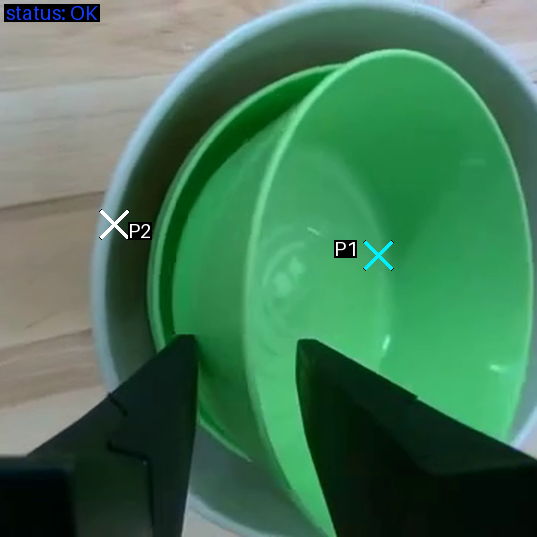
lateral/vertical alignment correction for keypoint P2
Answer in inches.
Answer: Left by 1.2 in and up by 1.1 in.
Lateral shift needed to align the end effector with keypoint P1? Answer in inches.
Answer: Right by 1.9 in.
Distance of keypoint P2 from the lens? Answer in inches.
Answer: ~4.4 in.
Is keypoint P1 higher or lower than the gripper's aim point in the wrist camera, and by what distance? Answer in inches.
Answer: Up by 0.2 in.
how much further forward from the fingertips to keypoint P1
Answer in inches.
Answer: ~2.3 in.
